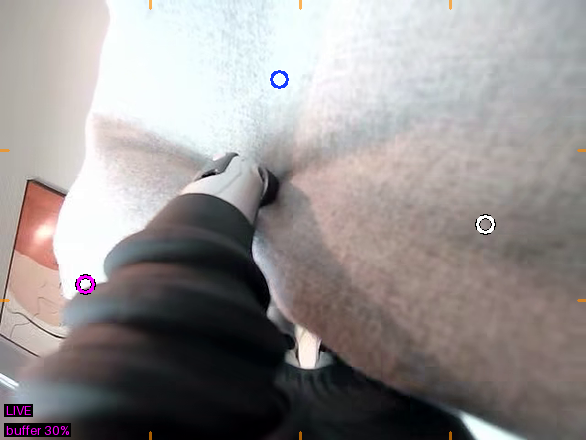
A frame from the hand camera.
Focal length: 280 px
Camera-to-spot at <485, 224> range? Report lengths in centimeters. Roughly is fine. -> 7
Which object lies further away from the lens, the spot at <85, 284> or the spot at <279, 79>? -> spot at <85, 284>
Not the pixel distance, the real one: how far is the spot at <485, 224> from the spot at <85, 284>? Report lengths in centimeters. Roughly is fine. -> 17
